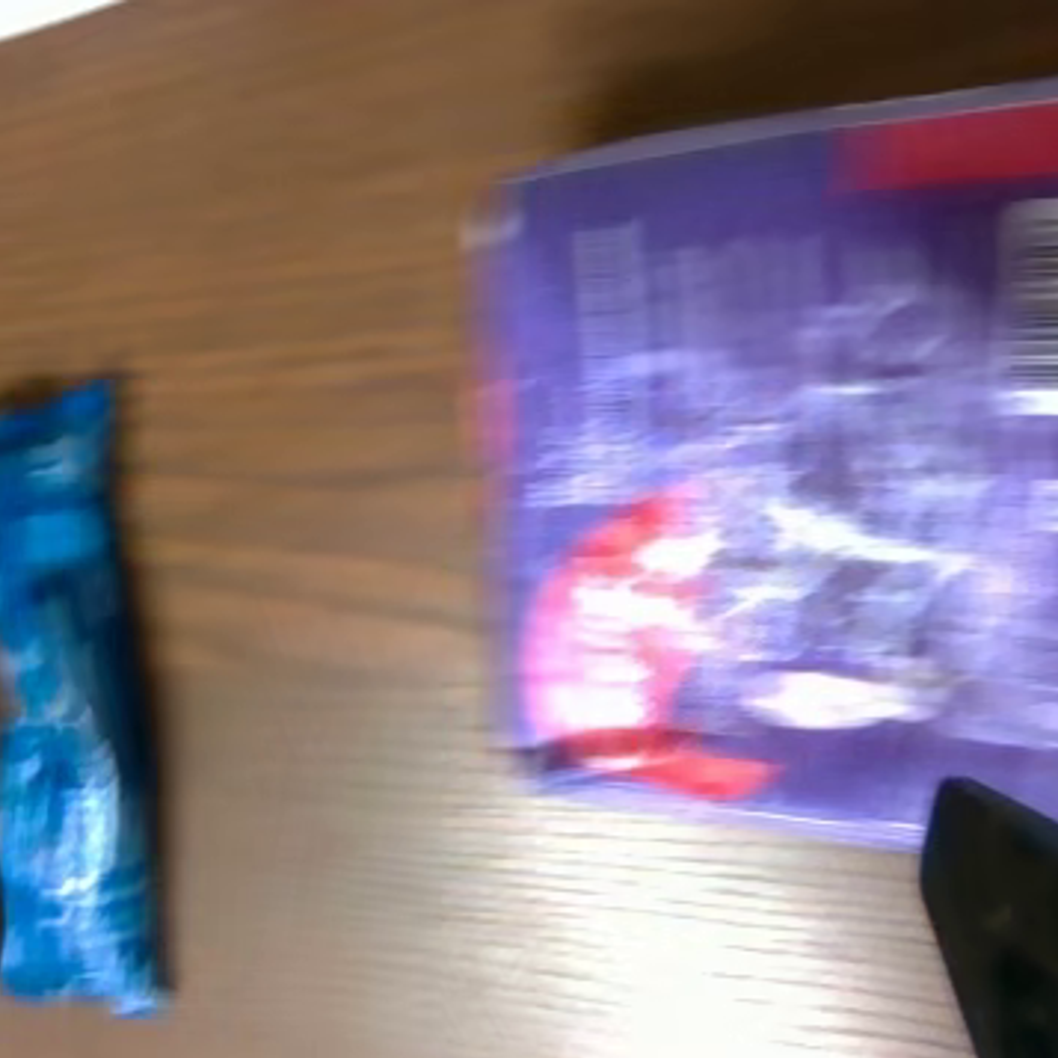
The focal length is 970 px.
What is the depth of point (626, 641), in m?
0.178
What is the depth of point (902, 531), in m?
0.158
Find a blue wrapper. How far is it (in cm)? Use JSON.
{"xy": [16, 478], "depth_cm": 25.5}
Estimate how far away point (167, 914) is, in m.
0.303
